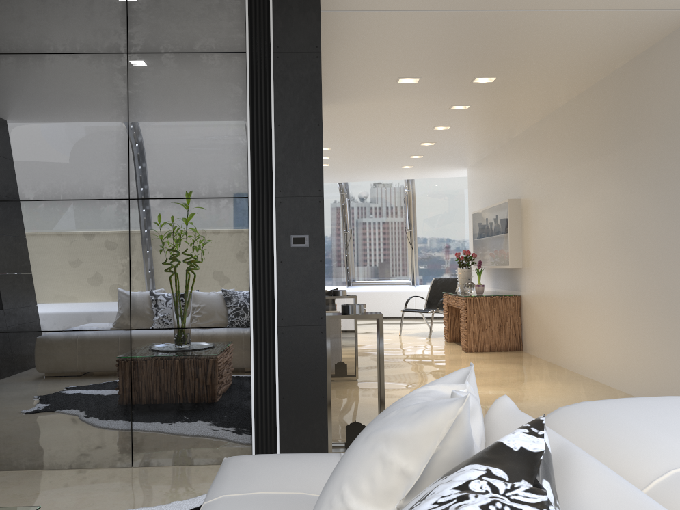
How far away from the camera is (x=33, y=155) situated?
11.8 ft

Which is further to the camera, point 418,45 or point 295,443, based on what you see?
point 418,45

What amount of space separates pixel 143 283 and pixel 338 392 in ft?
4.40

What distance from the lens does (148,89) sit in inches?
143

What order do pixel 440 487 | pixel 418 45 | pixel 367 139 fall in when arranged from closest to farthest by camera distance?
1. pixel 440 487
2. pixel 418 45
3. pixel 367 139

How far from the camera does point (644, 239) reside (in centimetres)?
504

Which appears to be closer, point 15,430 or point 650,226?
point 15,430

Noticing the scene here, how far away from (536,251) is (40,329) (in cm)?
579

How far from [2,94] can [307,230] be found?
199 cm

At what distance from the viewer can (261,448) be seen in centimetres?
362

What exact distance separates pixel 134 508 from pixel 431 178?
32.4 ft

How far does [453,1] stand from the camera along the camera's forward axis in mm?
4003

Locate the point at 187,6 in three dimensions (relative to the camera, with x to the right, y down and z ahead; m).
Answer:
(-0.92, -1.50, 3.65)

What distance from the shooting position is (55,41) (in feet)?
11.9

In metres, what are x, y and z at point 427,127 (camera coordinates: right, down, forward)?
(1.10, -1.60, 7.62)

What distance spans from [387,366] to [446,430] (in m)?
6.21

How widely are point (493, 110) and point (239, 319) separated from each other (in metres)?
4.45

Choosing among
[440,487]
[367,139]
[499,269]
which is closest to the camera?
[440,487]

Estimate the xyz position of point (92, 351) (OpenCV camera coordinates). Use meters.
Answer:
(-1.47, 0.57, 3.59)

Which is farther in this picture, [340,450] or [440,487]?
[340,450]

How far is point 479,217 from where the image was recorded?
9.53m

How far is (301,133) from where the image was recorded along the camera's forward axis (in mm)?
3660

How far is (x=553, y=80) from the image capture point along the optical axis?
5758 millimetres
